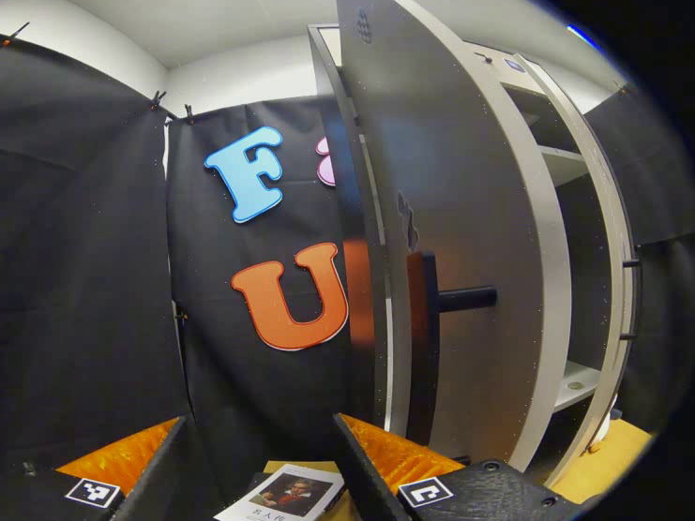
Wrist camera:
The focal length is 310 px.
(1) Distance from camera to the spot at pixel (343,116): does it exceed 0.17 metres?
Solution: Yes
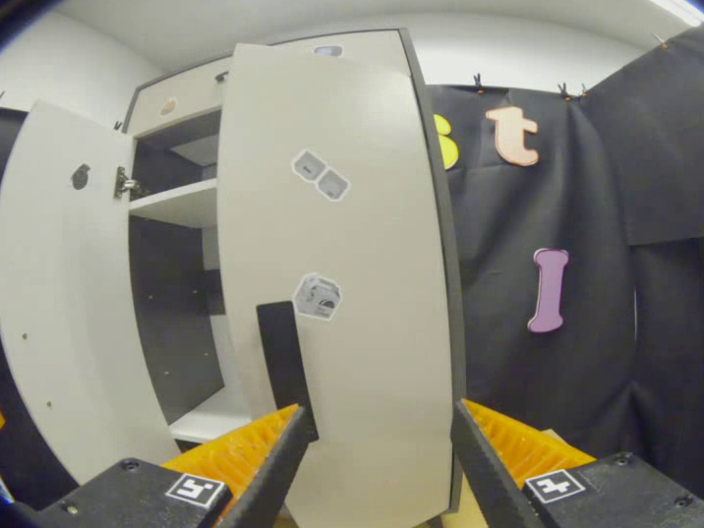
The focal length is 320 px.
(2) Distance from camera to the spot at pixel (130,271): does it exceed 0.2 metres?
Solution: Yes
